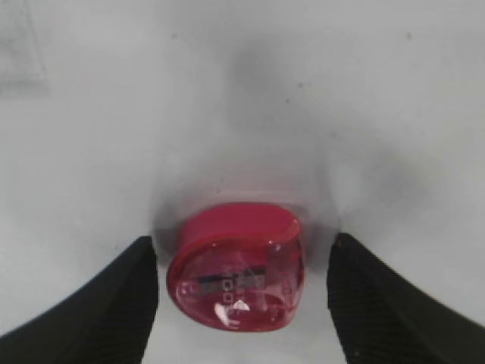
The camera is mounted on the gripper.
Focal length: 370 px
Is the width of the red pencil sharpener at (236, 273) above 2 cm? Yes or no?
Yes
